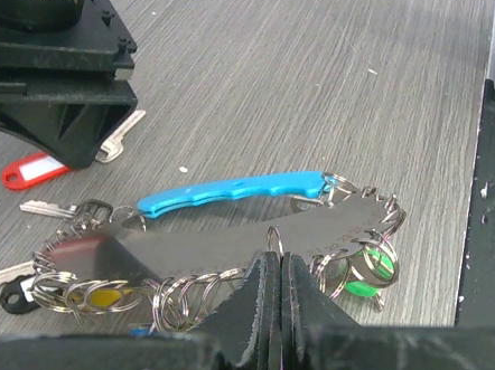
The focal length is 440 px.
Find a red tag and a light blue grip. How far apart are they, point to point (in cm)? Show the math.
Red tag: pixel (28, 172), depth ~ 26.7 cm
Light blue grip: pixel (302, 183), depth ~ 24.7 cm
Gap in the image plane ~ 16.8 cm
Depth gap = 26.7 - 24.7 = 2.0 cm
Distance = sqrt(gap in the image plane**2 + depth gap**2) = sqrt(16.8**2 + 2.0**2) = 16.9 cm
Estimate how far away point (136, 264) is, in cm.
19.7
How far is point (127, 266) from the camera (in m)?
0.195
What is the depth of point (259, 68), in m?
0.354
